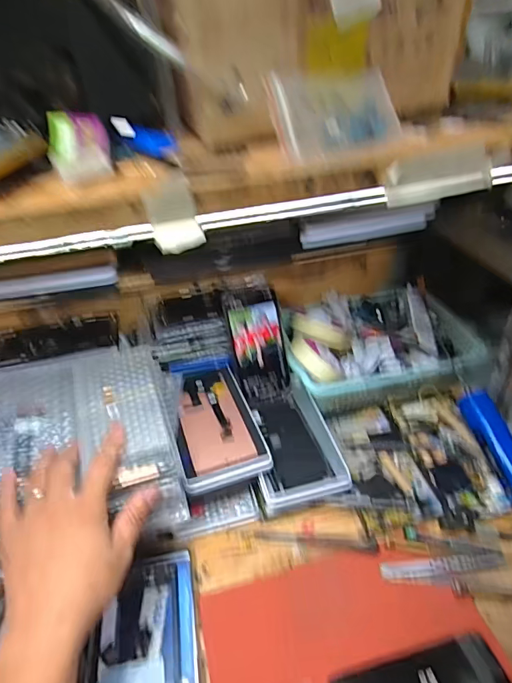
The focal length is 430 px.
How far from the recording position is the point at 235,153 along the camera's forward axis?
0.26 m

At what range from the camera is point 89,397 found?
18.26 inches

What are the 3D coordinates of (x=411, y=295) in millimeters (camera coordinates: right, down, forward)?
(250, -75, 701)

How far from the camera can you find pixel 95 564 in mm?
344

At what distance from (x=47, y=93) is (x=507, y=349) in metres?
0.50

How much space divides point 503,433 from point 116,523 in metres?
0.44

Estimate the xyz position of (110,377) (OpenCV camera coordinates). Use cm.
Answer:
(-16.2, 4.0, 48.3)

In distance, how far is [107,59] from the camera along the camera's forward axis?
27.0cm

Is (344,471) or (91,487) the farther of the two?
(344,471)

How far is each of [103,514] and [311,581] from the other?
0.732 ft

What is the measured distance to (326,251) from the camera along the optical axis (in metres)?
0.56

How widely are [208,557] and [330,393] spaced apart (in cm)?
25.0

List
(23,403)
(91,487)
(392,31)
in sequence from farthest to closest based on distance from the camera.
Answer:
(23,403)
(91,487)
(392,31)

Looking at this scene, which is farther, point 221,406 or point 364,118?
point 221,406

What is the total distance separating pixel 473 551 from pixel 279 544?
0.654 feet

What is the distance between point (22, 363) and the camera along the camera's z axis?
528 mm

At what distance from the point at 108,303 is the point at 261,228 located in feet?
0.82

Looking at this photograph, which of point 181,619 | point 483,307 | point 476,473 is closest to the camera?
point 181,619

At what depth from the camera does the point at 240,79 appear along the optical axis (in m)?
0.24

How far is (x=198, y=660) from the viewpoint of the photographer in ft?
1.27

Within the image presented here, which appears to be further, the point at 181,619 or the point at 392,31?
the point at 181,619

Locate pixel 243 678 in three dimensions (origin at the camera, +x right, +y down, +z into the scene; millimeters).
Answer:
(-11, 298, 383)

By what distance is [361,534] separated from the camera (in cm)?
46.8
